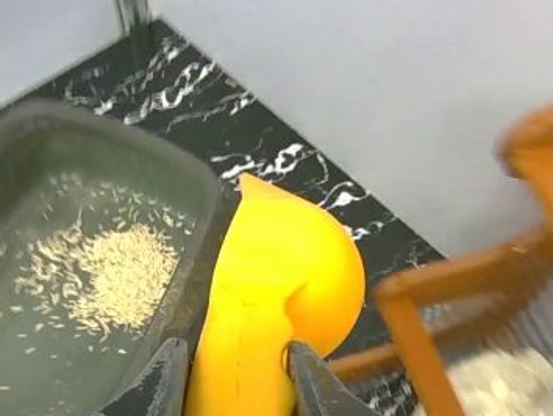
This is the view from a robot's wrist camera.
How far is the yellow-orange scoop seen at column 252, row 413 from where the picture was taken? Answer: 107 mm
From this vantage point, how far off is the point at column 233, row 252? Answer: 175 mm
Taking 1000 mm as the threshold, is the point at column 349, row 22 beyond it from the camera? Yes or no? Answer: No
